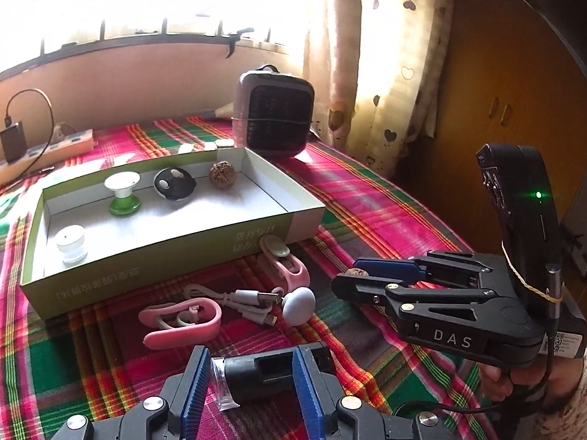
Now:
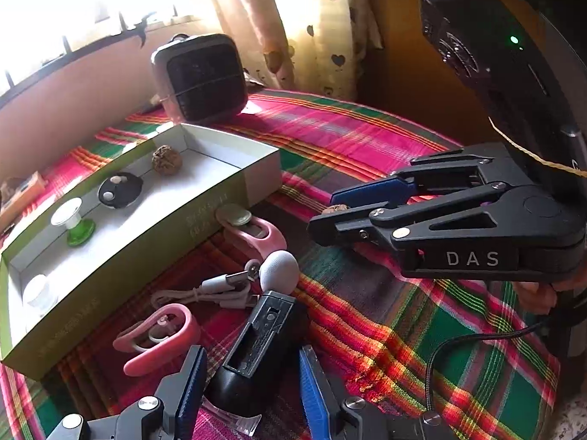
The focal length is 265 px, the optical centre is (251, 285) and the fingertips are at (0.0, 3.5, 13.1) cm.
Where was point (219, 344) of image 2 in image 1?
[232, 345]
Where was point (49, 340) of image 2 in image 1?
[75, 287]
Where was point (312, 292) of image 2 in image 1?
[317, 329]
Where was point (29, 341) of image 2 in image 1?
[54, 281]
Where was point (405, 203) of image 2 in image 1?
[413, 285]
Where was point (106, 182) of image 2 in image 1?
[165, 172]
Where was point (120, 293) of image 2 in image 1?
[157, 273]
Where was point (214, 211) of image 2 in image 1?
[259, 237]
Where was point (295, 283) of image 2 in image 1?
[308, 318]
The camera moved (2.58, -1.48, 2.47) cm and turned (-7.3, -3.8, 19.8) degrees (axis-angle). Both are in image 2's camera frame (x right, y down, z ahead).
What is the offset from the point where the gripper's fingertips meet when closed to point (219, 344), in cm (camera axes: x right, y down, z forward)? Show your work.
Match in image 1: (232, 345)
Lens distortion: small
Corrected for the turn = (232, 345) rotated by (7.3, 3.8, -19.8) degrees = (265, 311)
Disparity in x = 265 − 219 = 46 px
Pixels from centre = 265 − 251 = 14 px
Depth = (focal length × move right − pixels from centre × move ahead) / disparity = (265 × 2.58 − 14 × 2.47) / 46 = (683.7 − 34.58) / 46 = 649.12 / 46 = 14.1 cm
Right of the camera ≈ -1.7 cm
Down from the camera ≈ 3.3 cm
From the fingertips = (right, down, depth) − fingertips = (-1.7, 3.3, 14.1) − (0.0, 3.5, 13.1) = (-1.7, -0.2, 1.0) cm
Would closing now pinch that exact spot? maybe
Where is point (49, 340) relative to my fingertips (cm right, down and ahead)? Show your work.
Match in image 1: (75, 287)
Lens distortion: too large to triangulate
Depth by eye ≈ 12.3 cm
Right of the camera ≈ -12.2 cm
Down from the camera ≈ 3.3 cm
From the fingertips = (right, down, depth) − fingertips = (-12.2, 3.3, 12.3) − (0.0, 3.5, 13.1) = (-12.2, -0.2, -0.8) cm
Would closing now pinch that exact spot? no
